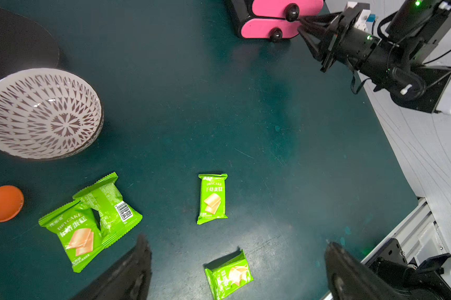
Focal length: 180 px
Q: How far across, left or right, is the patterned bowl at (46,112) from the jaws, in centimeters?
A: left: 27.1 centimeters
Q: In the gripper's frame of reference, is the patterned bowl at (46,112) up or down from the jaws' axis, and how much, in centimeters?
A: up: 2.2 centimeters
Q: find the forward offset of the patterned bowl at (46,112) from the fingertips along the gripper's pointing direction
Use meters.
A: roughly 0.182 meters
